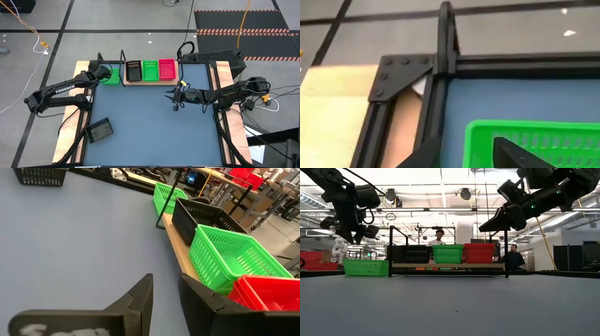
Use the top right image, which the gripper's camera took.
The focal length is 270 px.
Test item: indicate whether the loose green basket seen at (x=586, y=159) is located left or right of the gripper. right
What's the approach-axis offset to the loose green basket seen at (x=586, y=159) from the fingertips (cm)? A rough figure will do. about 8 cm
